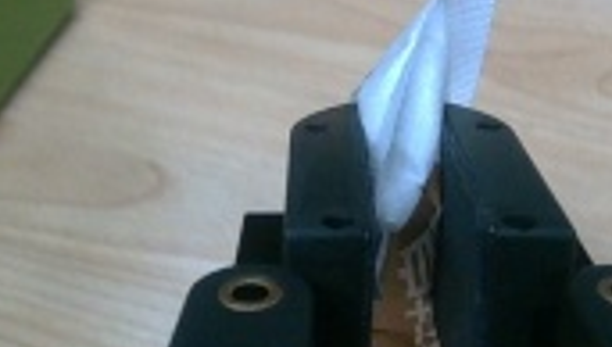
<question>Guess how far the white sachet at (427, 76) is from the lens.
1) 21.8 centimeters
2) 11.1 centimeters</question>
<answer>2</answer>
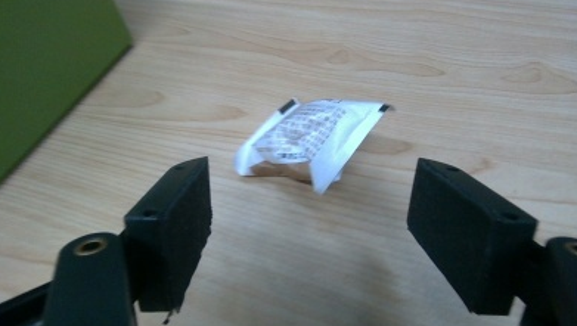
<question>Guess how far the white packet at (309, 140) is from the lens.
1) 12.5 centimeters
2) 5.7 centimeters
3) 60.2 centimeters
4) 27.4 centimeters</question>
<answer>1</answer>
